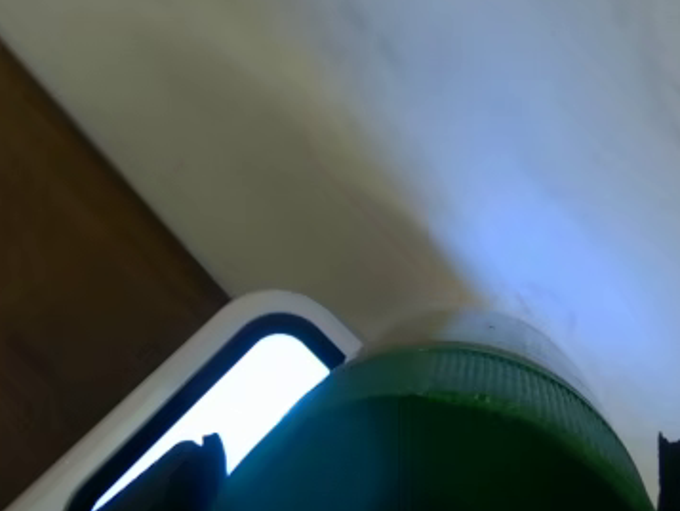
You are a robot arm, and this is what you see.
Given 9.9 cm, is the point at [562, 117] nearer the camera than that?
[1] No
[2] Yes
1
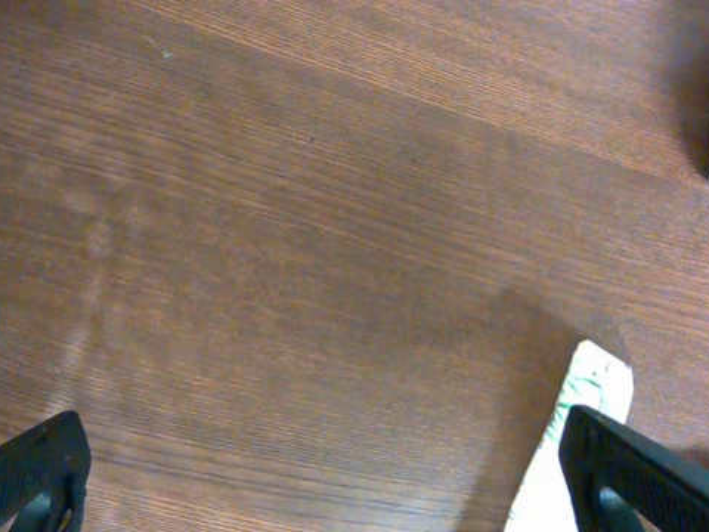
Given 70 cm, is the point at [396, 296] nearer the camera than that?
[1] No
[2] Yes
2
